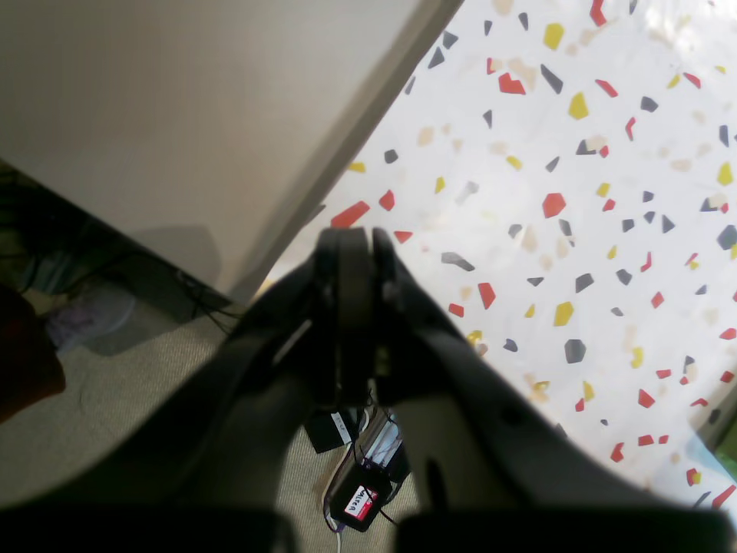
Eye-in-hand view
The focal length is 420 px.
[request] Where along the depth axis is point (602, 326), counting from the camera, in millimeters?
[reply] Approximately 243 mm
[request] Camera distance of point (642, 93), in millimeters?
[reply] Approximately 228 mm
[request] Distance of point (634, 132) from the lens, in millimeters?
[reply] Approximately 231 mm
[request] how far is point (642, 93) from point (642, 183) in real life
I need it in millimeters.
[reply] Approximately 47 mm
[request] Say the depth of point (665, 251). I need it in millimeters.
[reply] Approximately 244 mm
